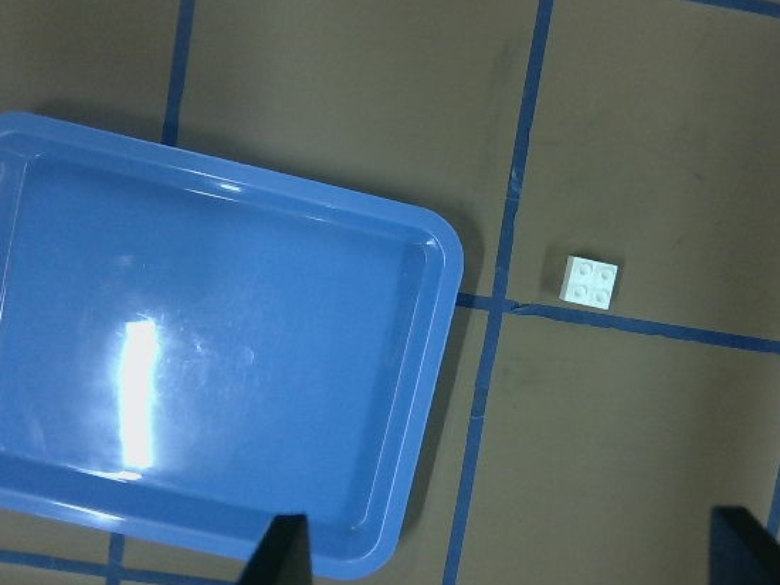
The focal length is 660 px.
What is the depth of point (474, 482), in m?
0.492
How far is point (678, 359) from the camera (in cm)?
48.9
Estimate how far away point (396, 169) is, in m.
0.468
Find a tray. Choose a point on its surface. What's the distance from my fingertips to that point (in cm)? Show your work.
Where the fingertips would meet: at (505, 524), depth: about 16.0 cm
Tray: at (224, 328), depth: about 47.3 cm
Forward = object depth - fingertip depth = 47.3 - 16.0 = 31.3 cm
Right of the fingertips: about -17.8 cm
Down from the fingertips: about -2.8 cm
Straight-line distance = sqrt(forward^2 + right^2 + down^2) = sqrt(31.3^2 + (-17.8)^2 + (-2.8)^2) = 36.1 cm
